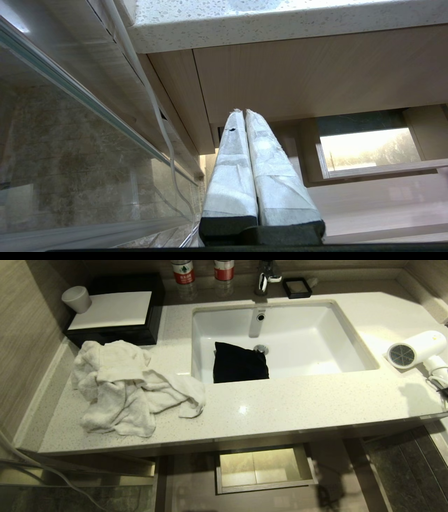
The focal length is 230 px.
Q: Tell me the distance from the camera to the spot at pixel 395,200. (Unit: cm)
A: approximately 69.2 centimetres
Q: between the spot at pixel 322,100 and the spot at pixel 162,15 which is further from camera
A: the spot at pixel 322,100
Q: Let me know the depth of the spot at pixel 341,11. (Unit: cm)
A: approximately 22.0 centimetres
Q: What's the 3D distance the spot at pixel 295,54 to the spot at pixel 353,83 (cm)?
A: approximately 17.2 centimetres
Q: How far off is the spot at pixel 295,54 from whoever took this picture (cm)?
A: approximately 30.5 centimetres
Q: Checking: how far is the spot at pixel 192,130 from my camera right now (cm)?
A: approximately 56.7 centimetres
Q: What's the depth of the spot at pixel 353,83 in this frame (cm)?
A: approximately 40.5 centimetres
